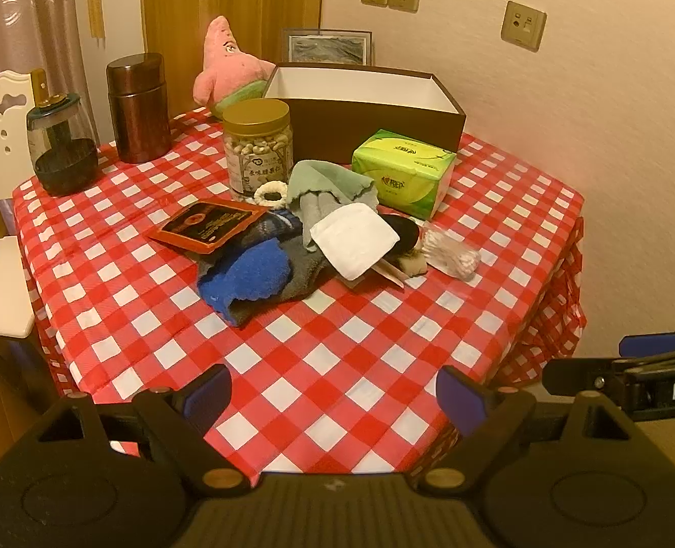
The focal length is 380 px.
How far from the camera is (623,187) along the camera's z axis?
23.11 inches

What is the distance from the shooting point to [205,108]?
794mm

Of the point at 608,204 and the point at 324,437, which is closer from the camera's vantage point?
the point at 324,437

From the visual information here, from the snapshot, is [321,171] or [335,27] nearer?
[321,171]

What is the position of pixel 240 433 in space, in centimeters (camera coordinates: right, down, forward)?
(-8.5, 14.1, 30.7)

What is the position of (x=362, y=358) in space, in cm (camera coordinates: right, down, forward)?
(2.5, 8.5, 37.6)

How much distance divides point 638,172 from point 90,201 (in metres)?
1.007

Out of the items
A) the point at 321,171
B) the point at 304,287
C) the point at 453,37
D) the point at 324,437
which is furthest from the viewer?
the point at 453,37

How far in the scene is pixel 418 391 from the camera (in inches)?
13.77

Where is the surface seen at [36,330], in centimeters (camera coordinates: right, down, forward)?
(-80.6, 14.9, 76.9)

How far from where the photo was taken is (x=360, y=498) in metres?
0.055

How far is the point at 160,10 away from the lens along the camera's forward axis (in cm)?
57.9

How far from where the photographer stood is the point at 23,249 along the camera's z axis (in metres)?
0.455

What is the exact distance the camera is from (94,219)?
0.496m

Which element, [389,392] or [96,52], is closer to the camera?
[389,392]

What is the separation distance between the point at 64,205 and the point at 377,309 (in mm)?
542

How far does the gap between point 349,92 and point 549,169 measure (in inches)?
18.45

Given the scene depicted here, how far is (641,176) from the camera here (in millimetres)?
547

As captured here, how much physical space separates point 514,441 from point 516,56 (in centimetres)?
80.1

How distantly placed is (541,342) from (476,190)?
0.545m

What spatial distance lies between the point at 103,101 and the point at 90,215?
862 mm

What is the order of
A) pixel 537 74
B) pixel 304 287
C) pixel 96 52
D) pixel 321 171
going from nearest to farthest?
pixel 304 287
pixel 321 171
pixel 537 74
pixel 96 52

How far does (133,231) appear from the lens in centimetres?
48.4
